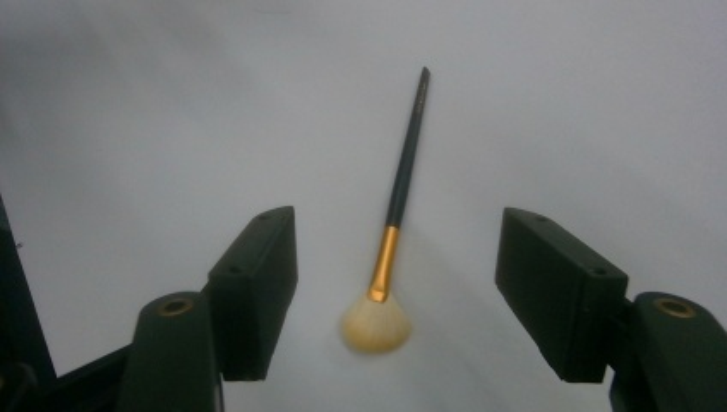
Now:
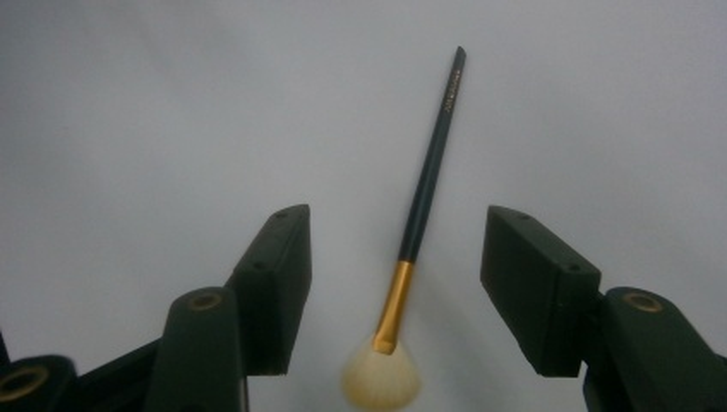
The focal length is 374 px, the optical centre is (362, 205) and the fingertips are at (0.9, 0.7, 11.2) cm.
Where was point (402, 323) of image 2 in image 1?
[392, 278]
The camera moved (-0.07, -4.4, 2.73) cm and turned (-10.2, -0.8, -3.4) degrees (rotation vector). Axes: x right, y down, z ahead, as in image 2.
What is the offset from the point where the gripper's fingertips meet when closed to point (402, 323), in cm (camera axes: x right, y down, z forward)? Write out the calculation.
In image 1: (392, 278)
Lens distortion: small
Corrected for the turn = (392, 278) rotated by (10.2, 0.8, 3.4) degrees = (394, 212)
Shift in y = 212 - 323 = -111 px
Pixels from centre = 212 - 205 = 7 px
Depth = (focal length · move down - pixels from centre · move ahead) / shift = (374 · (-4.4) - 7 · 2.73) / (-111) = (-1645.6 - 19.11) / (-111) = -1664.71 / (-111) = 15.0 cm
Right of the camera = (x - centre x) · depth / focal length = (402 - 362) · 15.0 / 374 = 1.6 cm
Down from the camera = (y - centre y) · depth / focal length = (323 - 205) · 15.0 / 374 = 4.7 cm
From the fingertips = (right, down, depth) - fingertips = (1.6, 4.7, 15.0) - (0.9, 0.7, 11.2) = (0.7, 4.0, 3.8) cm
Between the fingers? no
